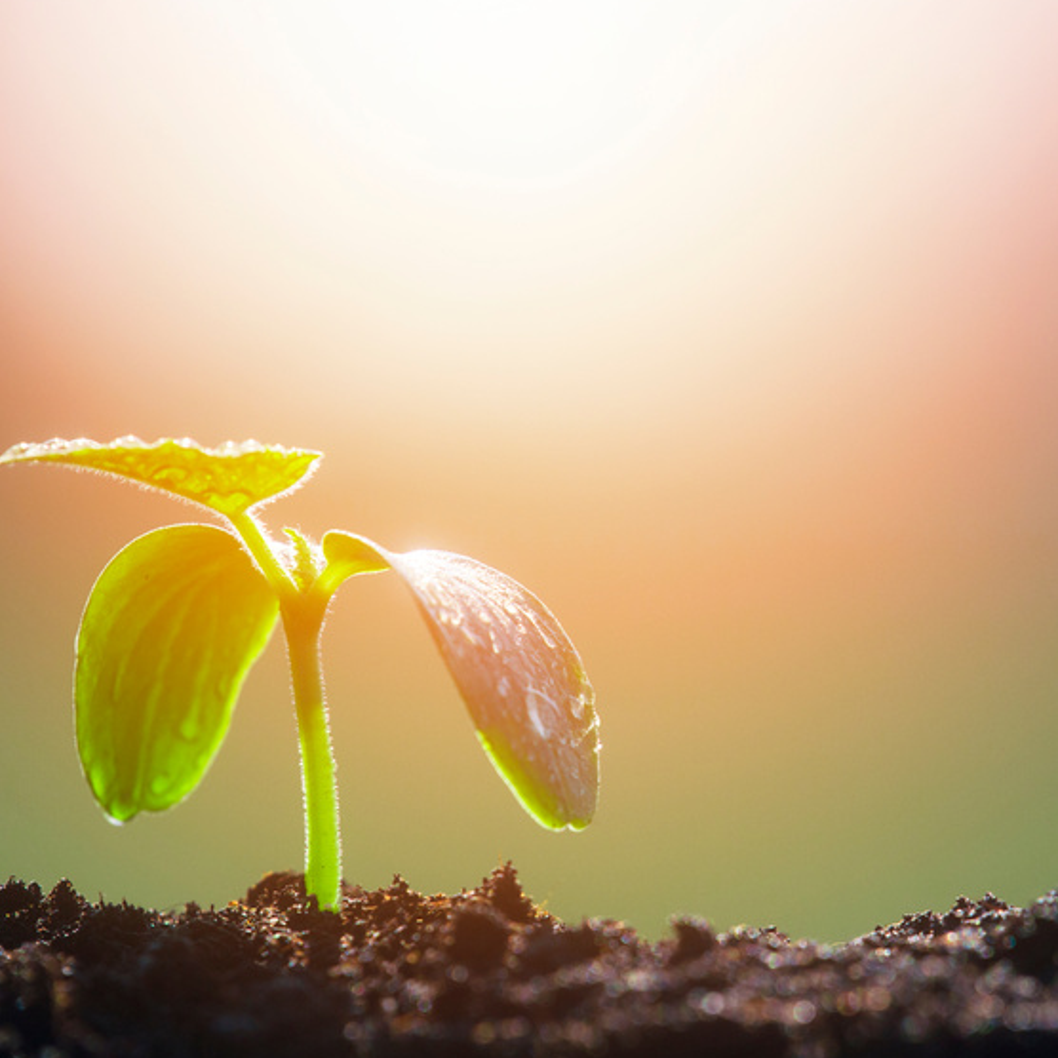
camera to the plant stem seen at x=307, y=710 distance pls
206 mm
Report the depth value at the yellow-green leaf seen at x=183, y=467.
194 mm
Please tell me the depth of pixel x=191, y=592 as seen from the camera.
214 mm
